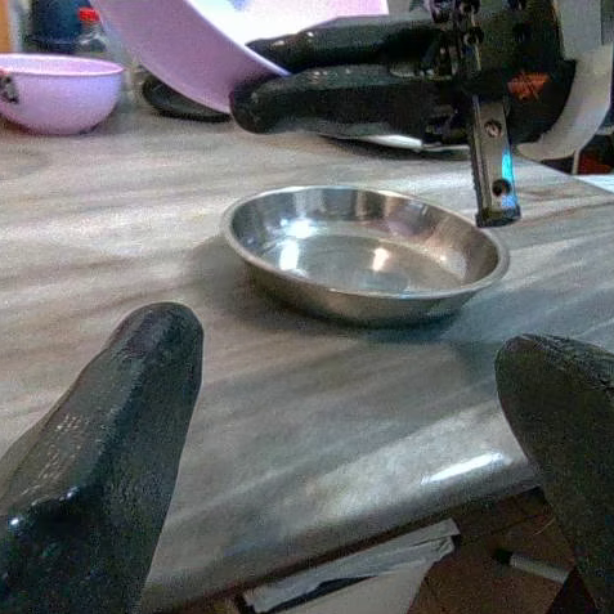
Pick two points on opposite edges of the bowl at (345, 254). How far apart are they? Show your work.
Actual span ≈ 13.9 cm
Edge pixels: (227, 241), (505, 272)
Span in pixels = sqrt((505 - 227)^2 + (272 - 241)^2) = 280 px
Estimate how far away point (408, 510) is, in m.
0.173
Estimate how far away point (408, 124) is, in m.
0.193
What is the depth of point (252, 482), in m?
0.168
